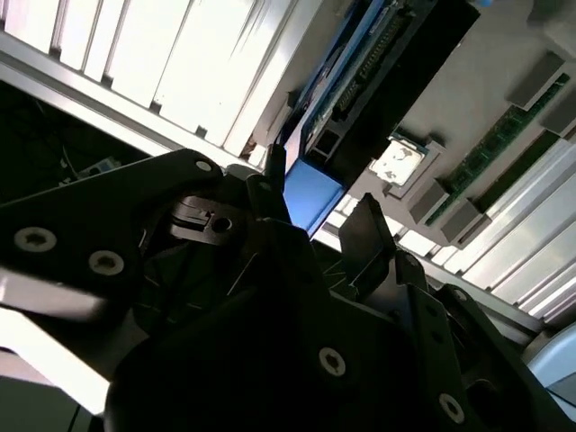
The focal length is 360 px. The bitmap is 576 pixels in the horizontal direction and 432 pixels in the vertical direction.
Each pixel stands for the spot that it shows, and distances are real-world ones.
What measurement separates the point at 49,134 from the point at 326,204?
4.269 feet

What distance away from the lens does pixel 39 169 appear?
47.40 inches

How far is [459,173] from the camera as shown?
0.917 ft

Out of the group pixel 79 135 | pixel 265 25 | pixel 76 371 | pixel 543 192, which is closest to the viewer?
pixel 76 371

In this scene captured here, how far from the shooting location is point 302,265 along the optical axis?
84 millimetres

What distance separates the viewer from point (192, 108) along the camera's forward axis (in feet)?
0.916

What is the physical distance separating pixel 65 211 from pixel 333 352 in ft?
0.198

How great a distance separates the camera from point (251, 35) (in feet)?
0.824

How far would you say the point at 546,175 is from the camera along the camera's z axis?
29.6cm

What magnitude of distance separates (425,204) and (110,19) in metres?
0.274

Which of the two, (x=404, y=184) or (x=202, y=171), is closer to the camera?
(x=202, y=171)

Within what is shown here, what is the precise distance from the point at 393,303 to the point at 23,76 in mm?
313

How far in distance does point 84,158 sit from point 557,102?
127.8 cm

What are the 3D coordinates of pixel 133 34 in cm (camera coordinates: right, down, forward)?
(-11.0, -12.9, 25.3)

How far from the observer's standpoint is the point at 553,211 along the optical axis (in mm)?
312

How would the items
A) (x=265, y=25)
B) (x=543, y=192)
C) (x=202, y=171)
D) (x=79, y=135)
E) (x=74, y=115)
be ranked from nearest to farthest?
(x=202, y=171), (x=265, y=25), (x=74, y=115), (x=543, y=192), (x=79, y=135)

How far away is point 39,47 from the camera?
25.9 cm

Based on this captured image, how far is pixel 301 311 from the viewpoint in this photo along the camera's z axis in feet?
0.236

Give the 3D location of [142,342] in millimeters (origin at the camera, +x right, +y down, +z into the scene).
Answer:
(-26, 23, 64)

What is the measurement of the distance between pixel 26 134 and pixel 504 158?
135.4cm

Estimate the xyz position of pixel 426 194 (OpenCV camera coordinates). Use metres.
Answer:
(0.115, -0.016, 0.292)

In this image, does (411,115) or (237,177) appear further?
(411,115)

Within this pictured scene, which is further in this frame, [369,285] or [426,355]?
[369,285]
